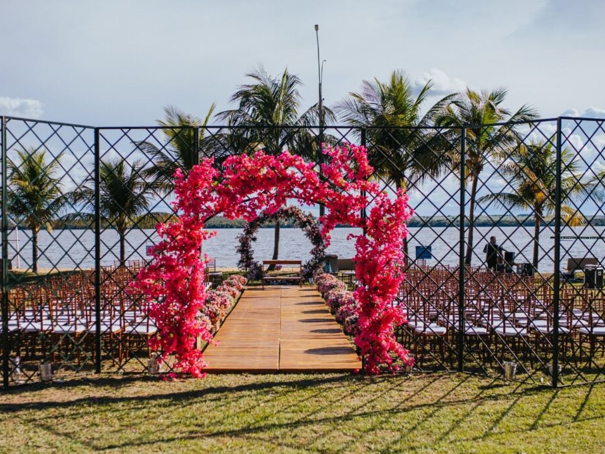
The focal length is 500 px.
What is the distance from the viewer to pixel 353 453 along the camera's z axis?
4830 mm

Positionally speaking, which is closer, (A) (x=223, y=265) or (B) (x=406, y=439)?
(B) (x=406, y=439)

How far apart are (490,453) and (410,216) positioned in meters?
3.31

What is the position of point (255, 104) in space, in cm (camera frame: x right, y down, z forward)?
(-211, -548, 2220)

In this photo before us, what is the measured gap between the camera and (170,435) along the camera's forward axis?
17.2 ft

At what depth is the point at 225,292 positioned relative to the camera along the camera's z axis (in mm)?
12144

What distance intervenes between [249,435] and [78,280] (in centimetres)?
944

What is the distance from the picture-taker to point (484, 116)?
1993 centimetres

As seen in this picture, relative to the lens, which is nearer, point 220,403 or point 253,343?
point 220,403

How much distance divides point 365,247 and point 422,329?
1928 millimetres

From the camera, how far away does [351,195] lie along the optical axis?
7.13 m

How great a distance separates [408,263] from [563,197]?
8.64 ft

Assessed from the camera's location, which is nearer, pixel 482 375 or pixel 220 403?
pixel 220 403

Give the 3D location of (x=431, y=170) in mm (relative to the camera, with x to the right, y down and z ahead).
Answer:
(4689, -2045, 18263)

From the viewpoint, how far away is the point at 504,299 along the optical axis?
1061cm

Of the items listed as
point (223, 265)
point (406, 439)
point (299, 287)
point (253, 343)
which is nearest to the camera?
point (406, 439)

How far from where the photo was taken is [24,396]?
6.47m

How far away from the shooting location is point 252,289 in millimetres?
16059

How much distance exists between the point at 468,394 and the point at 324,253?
12220 millimetres

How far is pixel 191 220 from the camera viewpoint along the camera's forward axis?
7.04 metres

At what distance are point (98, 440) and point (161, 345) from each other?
2.26 m

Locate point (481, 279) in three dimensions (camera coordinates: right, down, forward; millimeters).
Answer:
(4451, 1316, 12529)

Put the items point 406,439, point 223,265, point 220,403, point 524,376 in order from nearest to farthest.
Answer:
1. point 406,439
2. point 220,403
3. point 524,376
4. point 223,265
